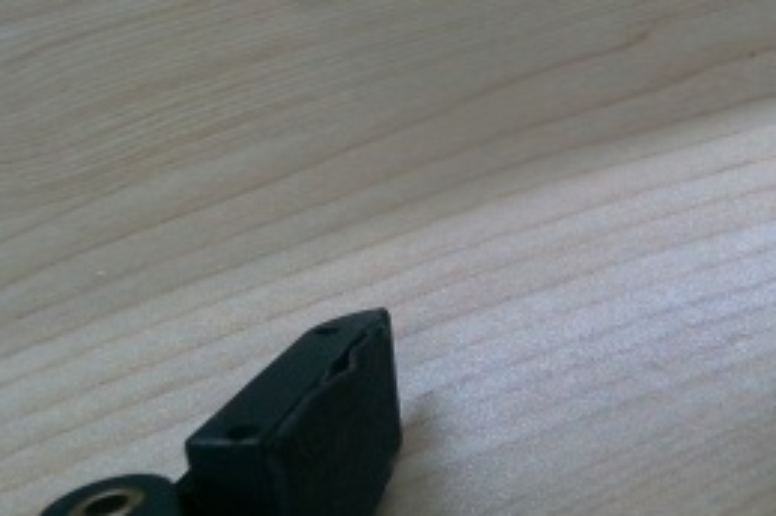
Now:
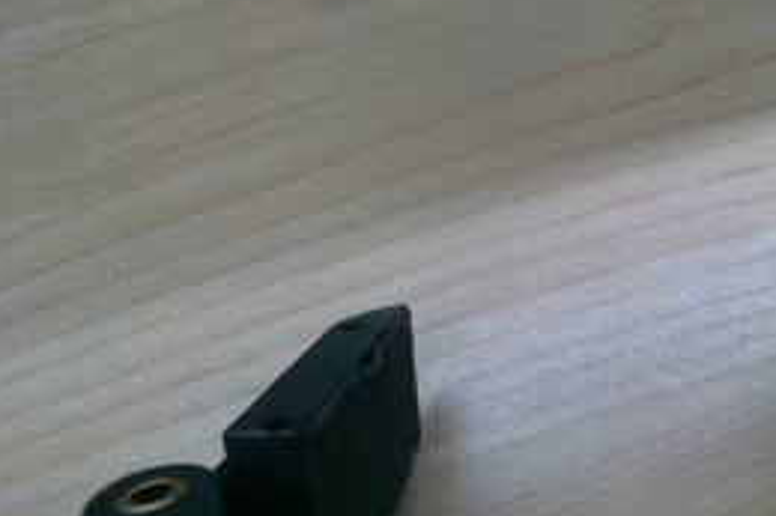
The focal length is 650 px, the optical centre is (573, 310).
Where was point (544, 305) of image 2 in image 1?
[532, 306]
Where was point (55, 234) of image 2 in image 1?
[31, 240]
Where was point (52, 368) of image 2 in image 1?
[29, 378]
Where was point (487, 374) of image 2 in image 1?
[475, 377]
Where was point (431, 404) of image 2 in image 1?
[417, 408]
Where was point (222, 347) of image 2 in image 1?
[204, 354]
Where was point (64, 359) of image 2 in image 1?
[42, 369]
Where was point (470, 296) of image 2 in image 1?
[456, 298]
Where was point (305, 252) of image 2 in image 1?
[288, 255]
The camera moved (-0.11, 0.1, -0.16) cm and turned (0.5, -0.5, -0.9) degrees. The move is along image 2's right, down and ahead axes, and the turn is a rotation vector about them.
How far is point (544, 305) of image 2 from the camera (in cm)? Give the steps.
Same point in image 1: (532, 306)
Lens distortion: small
Without the rotation = (532, 306) rotated by (-0.5, 0.5, 0.9) degrees = (538, 311)
Shift in x = 538 - 544 = -6 px, too small to triangulate
Depth ≈ 11.8 cm
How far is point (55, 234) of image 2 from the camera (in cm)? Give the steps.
Same point in image 1: (31, 240)
Lens distortion: small
Without the rotation = (31, 240) rotated by (-0.5, 0.5, 0.9) degrees = (42, 238)
Shift in x = 42 - 55 = -13 px
Pixels from centre = 42 - 573 = -531 px
Depth = (focal length · move right - pixels from centre · move ahead) / shift = (650 · (-0.11) - (-531) · (-0.16)) / (-13) = (-71.5 - 84.96) / (-13) = -156.46 / (-13) = 12.0 cm
